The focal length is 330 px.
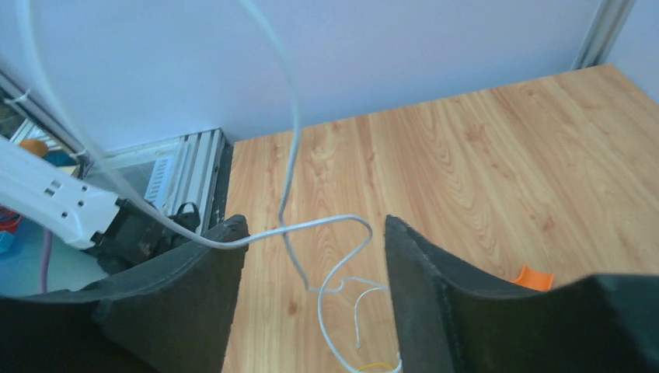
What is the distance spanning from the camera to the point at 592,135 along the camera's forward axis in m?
0.502

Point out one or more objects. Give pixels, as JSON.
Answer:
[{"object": "white cable", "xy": [294, 140]}]

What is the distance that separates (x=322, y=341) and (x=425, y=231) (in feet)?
0.652

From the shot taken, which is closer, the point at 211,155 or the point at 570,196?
the point at 570,196

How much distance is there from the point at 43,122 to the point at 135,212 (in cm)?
40.2

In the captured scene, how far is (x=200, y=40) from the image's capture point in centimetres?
54.8

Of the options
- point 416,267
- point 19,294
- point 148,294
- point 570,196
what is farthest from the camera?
point 19,294

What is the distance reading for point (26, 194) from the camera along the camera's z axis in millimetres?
331

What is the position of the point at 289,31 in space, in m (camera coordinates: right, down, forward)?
(-0.060, -0.250, 0.544)

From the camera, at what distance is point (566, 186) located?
0.461m

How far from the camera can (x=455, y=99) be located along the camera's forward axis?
609mm

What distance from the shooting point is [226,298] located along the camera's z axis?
0.389ft

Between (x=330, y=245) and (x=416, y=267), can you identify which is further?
(x=330, y=245)

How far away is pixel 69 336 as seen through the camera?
51 millimetres

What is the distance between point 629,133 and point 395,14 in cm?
39.4

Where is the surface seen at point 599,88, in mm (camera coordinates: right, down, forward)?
(459, -161, 554)

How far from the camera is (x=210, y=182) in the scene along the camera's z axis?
608 mm

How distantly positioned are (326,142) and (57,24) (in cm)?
46.0
